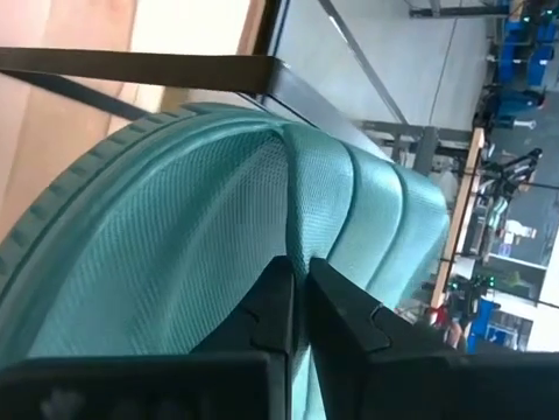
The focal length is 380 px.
<question>Now determine: the spot at pixel 499,186 or the spot at pixel 80,232, which is farther from the camera?</question>
<answer>spot at pixel 499,186</answer>
<question>Please determine how far apart the spot at pixel 384,317 and the spot at pixel 403,183 are. (in centimetres)</question>
<answer>8.3</answer>
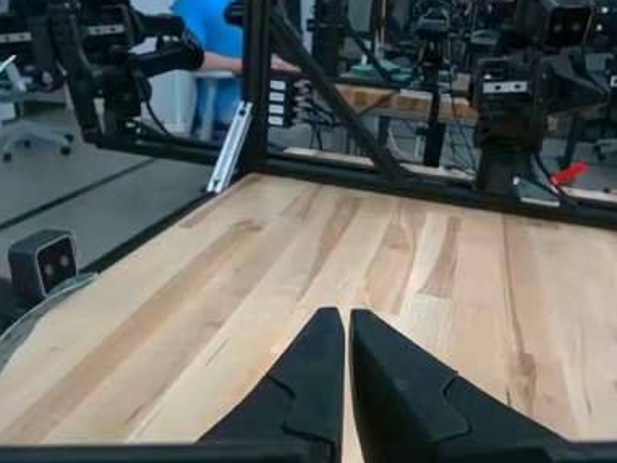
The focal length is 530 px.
<question>Now determine: the spot at pixel 250,140 or the spot at pixel 598,297, which is farther from the camera?</question>
<answer>spot at pixel 250,140</answer>
<question>Please determine how far apart the spot at pixel 519,209 and the spot at pixel 162,62 are. (in centimetres)</question>
<answer>64.2</answer>
